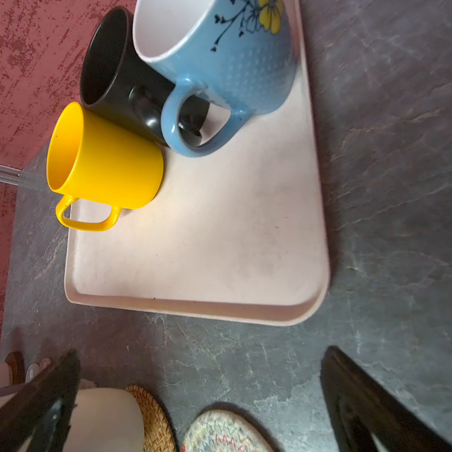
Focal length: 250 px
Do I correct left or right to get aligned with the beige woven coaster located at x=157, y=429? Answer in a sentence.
To reach the beige woven coaster located at x=157, y=429, the hand has to go left.

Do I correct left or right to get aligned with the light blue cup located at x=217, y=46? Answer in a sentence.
To reach the light blue cup located at x=217, y=46, the hand has to go right.

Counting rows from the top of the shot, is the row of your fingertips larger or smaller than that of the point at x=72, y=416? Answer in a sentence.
The row number is smaller for the fingertips.

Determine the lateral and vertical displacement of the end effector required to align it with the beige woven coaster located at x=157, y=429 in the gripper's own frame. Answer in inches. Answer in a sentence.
To line the gripper up with the beige woven coaster located at x=157, y=429 in its own frame, it should move 1.4 inches to the left and 7.1 inches down.

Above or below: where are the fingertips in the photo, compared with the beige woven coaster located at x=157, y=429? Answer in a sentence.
In the photo, the fingertips are above the beige woven coaster located at x=157, y=429.

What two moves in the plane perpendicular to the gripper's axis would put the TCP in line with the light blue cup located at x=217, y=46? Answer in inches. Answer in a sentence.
The in-plane displacement from the gripper axis to the light blue cup located at x=217, y=46 amounts to 0.5 inches to the right and 4.1 inches up.

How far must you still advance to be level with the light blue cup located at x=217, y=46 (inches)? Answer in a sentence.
To be level with the light blue cup located at x=217, y=46, the gripper must still advance 3.7 inches.

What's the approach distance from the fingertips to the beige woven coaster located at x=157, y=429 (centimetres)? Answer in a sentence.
For the fingertips to be even with the beige woven coaster located at x=157, y=429, the arm must advance 6.6 centimetres.

